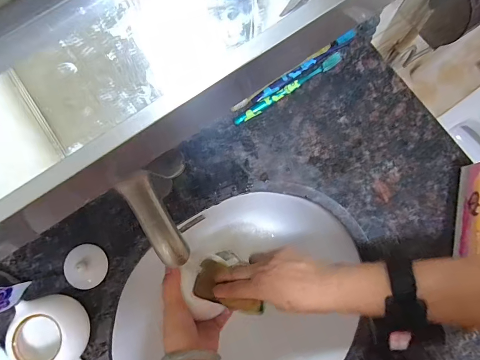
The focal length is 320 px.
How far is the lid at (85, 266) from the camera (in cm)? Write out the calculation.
Edges: (85, 243), (85, 289)
Physical span across the line of sight ≈ 6.2 cm
Span in pixels = 289 - 243 = 46 px
Depth = focal length * physical span / span in pixels = 320 * 6.2 / 46 = 43.1 cm
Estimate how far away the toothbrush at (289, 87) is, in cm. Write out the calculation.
Edges: (234, 124), (341, 55)
Physical span across the line of sight ≈ 18.7 cm
Span in pixels = sqrt((341 - 234)^2 + (124 - 55)^2) = 127 px
Depth = focal length * physical span / span in pixels = 320 * 18.7 / 127 = 47.1 cm
